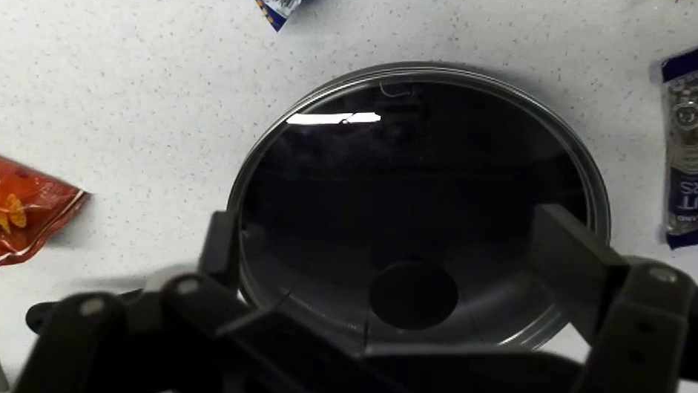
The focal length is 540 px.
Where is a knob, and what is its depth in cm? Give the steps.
Location: (412, 295)
Endpoints: (369, 295), (458, 295)
Size in the image = 458 - 369 = 89 px
Actual size ≈ 5.8 cm
Depth = focal length * actual size / size in the image = 540 * 5.8 / 89 = 35.2 cm
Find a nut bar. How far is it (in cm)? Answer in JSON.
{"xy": [695, 153], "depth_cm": 39.0}
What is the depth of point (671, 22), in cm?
37.1
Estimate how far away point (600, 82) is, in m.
0.396
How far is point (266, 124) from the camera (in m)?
0.446
